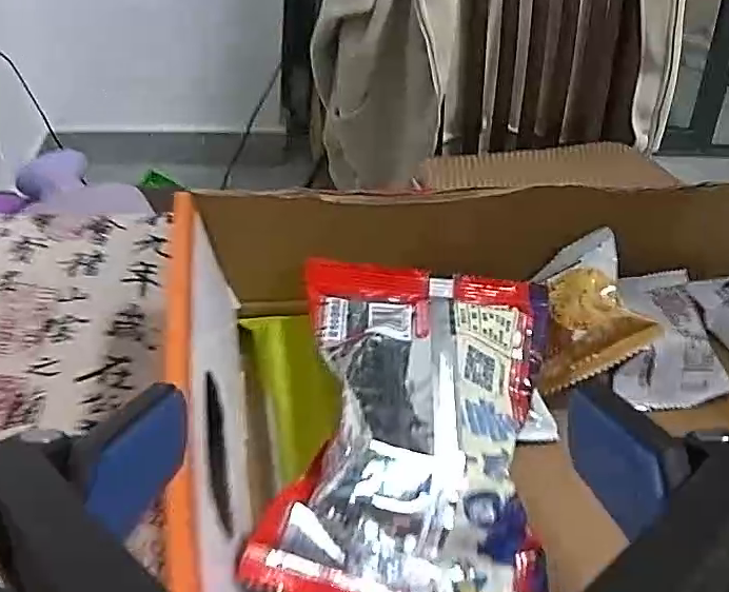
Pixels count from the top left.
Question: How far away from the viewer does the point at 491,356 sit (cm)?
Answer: 29.0

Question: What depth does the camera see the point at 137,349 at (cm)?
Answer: 33.3

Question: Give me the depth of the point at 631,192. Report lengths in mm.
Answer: 349

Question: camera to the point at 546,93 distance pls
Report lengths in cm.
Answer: 111.4

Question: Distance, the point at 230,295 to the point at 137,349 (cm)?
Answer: 4.7

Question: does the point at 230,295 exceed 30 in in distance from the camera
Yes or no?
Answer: no

